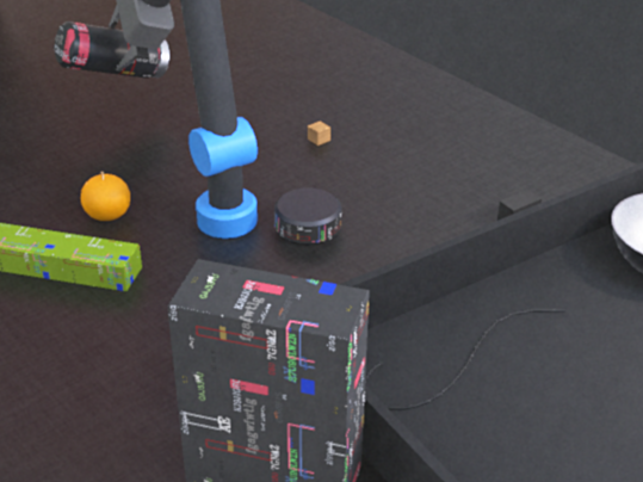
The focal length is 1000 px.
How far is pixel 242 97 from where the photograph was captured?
1564mm

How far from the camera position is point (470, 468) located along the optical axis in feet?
3.13

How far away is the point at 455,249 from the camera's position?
113.2 centimetres

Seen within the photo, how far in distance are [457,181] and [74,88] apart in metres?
0.63

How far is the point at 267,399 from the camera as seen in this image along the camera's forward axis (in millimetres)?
846

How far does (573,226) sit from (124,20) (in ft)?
2.15

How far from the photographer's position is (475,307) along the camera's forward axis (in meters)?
1.15

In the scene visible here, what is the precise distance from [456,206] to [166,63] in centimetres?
48.2

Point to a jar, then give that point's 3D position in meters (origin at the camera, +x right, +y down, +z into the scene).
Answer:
[105, 51], at (-0.301, -0.264, 1.412)

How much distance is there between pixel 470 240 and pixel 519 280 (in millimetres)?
97

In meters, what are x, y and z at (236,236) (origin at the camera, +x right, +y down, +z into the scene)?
(-0.106, -0.005, 1.260)

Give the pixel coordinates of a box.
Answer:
(59, 255)

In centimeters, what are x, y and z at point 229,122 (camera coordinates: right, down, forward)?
(-10.9, -14.1, 119.0)

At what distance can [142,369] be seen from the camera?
106.9cm

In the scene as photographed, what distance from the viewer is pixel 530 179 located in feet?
4.53

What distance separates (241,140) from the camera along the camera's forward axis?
3.942 feet
